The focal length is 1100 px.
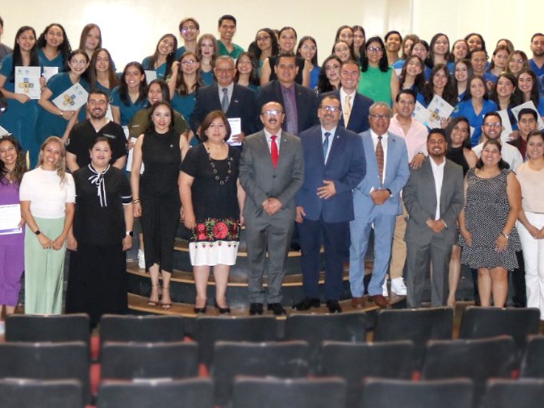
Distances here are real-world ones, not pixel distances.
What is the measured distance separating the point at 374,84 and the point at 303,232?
1.85 metres

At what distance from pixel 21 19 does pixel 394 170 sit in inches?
356

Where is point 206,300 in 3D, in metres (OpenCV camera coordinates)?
(-0.49, 0.72, 8.24)

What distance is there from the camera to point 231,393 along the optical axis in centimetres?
481

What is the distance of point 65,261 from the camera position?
843cm

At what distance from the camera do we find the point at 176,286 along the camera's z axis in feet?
27.6

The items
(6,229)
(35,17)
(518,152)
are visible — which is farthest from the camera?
(35,17)

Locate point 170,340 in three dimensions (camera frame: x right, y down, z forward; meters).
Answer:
(-0.51, 0.69, 5.62)

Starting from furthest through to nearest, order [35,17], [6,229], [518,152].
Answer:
[35,17] → [518,152] → [6,229]

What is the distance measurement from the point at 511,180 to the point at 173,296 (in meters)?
2.69

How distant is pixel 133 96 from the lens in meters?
8.38

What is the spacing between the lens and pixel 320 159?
25.9ft

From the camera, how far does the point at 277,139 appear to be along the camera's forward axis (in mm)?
7693

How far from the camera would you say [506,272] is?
821 cm

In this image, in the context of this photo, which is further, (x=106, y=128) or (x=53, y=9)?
(x=53, y=9)

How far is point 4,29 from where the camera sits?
15957 millimetres

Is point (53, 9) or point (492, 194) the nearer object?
point (492, 194)

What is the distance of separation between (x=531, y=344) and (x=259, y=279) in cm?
303

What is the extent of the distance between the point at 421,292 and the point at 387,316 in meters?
2.37

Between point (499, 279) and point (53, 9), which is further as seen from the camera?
point (53, 9)

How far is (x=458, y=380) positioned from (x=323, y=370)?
89cm

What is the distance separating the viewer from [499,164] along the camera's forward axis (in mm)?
8304

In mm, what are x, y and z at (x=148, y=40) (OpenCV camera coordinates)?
(-1795, -2385, 15927)
